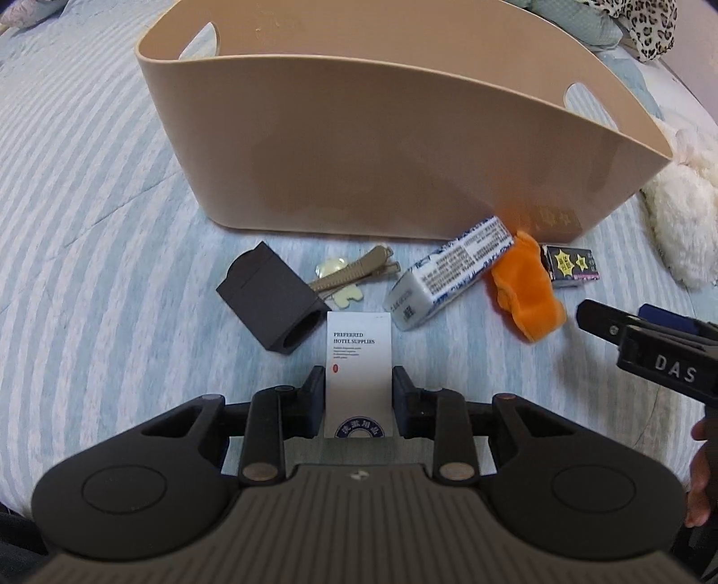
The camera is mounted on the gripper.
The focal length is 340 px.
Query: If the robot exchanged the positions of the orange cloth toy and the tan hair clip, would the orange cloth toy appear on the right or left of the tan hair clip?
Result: left
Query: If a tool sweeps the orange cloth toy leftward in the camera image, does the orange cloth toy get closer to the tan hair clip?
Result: yes
